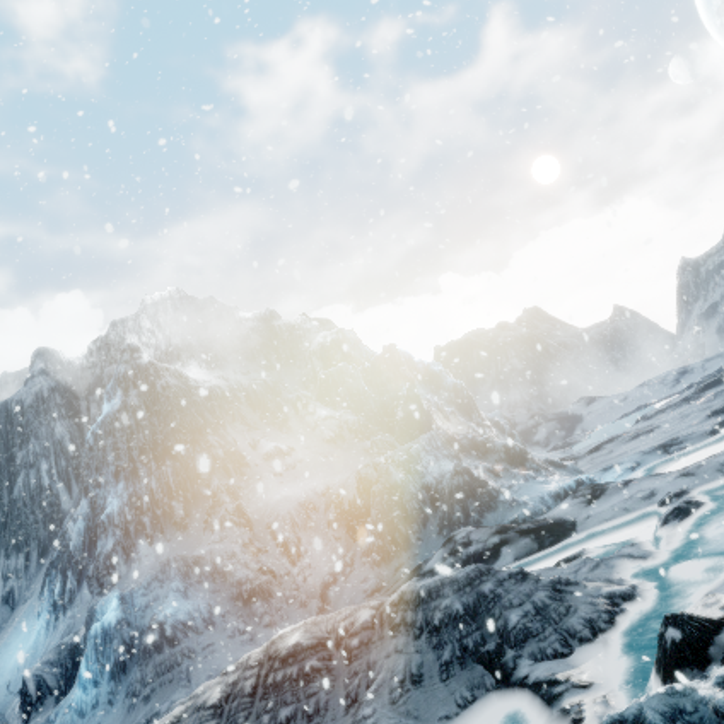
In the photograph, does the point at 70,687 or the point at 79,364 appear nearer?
the point at 70,687

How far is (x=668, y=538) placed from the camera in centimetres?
1175

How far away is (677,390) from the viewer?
6256cm

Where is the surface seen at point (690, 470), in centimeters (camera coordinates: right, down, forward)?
(997, 329, 1567)

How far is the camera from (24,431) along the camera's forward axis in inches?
1758

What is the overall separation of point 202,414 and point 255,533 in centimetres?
1316

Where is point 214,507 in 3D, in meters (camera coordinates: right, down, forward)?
(-7.15, 7.20, 29.37)

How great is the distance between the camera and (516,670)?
8783mm

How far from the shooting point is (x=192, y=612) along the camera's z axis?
22.5 metres

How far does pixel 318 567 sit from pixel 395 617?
14.3m

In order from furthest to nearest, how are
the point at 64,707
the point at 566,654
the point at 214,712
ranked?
the point at 64,707 > the point at 214,712 > the point at 566,654

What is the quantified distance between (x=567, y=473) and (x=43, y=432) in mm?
38061

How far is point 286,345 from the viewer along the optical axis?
53015 millimetres

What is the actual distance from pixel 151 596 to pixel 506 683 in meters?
18.4

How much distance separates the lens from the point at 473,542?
18521mm

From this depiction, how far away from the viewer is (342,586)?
23968 mm

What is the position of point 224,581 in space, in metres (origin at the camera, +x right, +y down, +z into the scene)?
(-5.35, 8.79, 23.92)

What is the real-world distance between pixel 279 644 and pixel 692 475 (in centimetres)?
1211

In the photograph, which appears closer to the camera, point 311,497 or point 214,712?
point 214,712

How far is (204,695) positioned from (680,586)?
10.3m

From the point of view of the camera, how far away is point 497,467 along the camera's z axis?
1035 inches

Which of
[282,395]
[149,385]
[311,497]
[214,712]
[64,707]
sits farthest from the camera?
[282,395]
